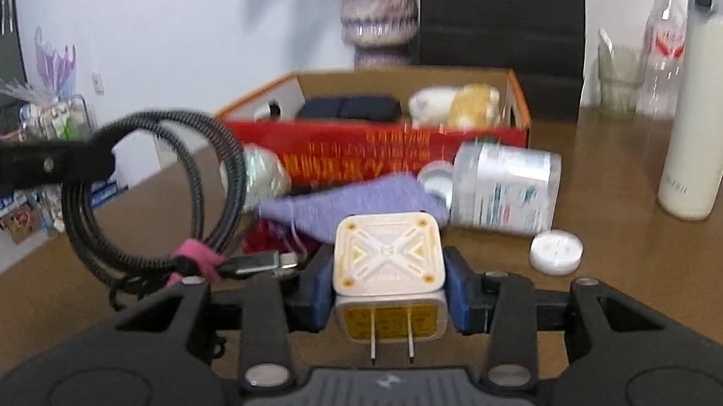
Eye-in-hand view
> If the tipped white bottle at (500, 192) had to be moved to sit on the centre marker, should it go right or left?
left
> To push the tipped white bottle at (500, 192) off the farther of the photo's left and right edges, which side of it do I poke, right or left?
right
